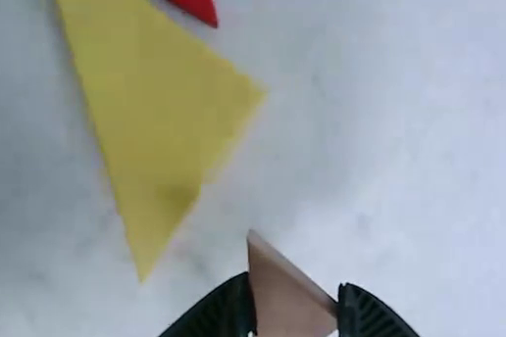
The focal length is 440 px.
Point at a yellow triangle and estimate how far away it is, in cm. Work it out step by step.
Position in the image: (170, 104)
Endpoints: (98, 138), (260, 90)
Apparent size = √((260 − 98)² + (138 − 90)²) = 169 px
Physical size ≈ 4.8 cm
Distance = focal length × physical size ÷ apparent size = 440 × 4.8 ÷ 169 = 12.5 cm
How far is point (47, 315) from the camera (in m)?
0.137
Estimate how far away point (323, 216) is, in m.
0.148
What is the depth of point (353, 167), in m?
0.145
